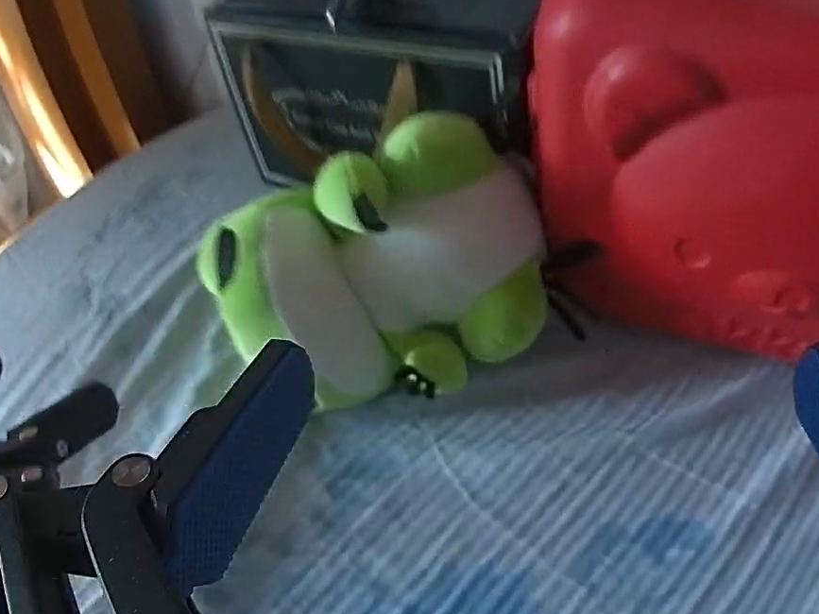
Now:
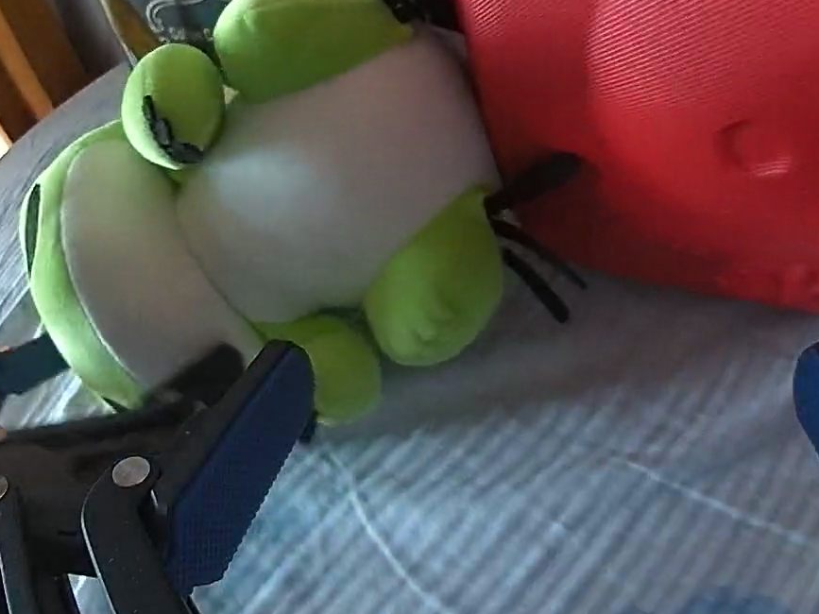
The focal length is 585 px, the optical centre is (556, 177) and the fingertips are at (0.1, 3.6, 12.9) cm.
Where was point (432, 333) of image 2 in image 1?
[504, 340]
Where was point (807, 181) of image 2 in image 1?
[725, 269]
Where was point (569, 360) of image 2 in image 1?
[577, 369]
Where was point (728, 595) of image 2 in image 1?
[672, 519]
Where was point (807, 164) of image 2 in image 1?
[724, 260]
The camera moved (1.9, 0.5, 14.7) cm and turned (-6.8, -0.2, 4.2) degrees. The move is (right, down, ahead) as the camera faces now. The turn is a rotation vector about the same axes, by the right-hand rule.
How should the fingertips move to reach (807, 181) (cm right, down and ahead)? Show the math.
Match in image 1: (725, 269)
Lens distortion: large, but it has little effect on this depth
Corrected for the turn = (725, 269) rotated by (6.8, 0.2, -4.2) degrees = (729, 186)
Parallax in x = 729 - 807 = -78 px
Pixels from centre = 729 - 556 = 173 px
Depth = (focal length × move right - pixels from centre × move ahead) / parallax = (585 × 1.9 - 173 × 14.7) / (-78) = (1111.5 - 2543.1) / (-78) = -1431.6 / (-78) = 18.4 cm
Right of the camera ≈ 8.4 cm
Down from the camera ≈ 0.2 cm
From the fingertips = (right, down, depth) - fingertips = (8.4, 0.2, 18.4) - (0.1, 3.6, 12.9) = (8.3, -3.4, 5.5) cm
Would closing now pinch that exact spot? no
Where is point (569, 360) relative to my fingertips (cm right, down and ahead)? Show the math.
Match in image 1: (577, 369)
Lens distortion: too large to triangulate
Estimated depth ≈ 23.7 cm
Right of the camera ≈ 0.5 cm
Down from the camera ≈ 7.7 cm
From the fingertips = (right, down, depth) - fingertips = (0.5, 7.7, 23.7) - (0.1, 3.6, 12.9) = (0.4, 4.1, 10.8) cm
Would closing now pinch that exact spot? no
